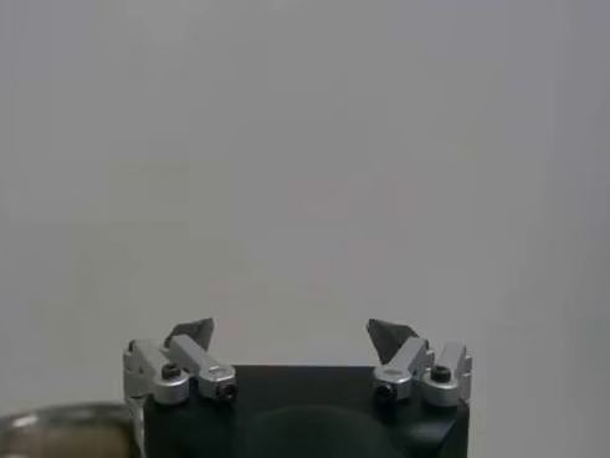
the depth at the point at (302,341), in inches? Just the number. 20.7
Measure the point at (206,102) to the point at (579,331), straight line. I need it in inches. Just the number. 20.8
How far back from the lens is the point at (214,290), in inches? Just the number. 21.8
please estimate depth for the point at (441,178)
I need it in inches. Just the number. 19.8
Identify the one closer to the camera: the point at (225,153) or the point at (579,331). point at (579,331)
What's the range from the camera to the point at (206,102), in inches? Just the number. 22.2
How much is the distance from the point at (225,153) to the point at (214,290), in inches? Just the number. 7.4
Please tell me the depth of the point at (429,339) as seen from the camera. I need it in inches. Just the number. 19.5
